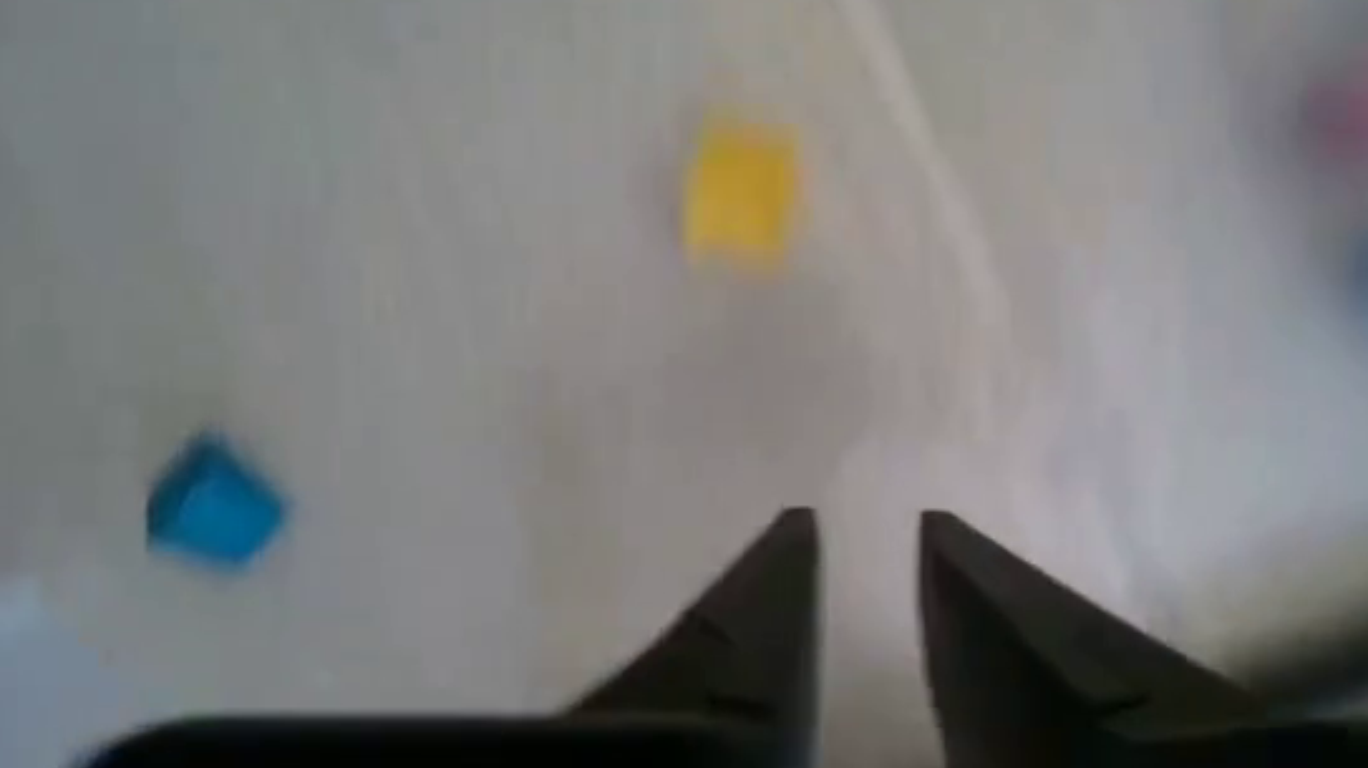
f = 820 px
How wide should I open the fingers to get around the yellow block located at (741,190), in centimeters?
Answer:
3.4 centimeters
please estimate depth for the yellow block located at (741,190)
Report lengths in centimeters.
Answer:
24.7 centimeters
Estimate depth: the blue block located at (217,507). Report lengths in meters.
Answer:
0.265 meters
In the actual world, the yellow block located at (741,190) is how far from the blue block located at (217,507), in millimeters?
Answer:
199 millimeters
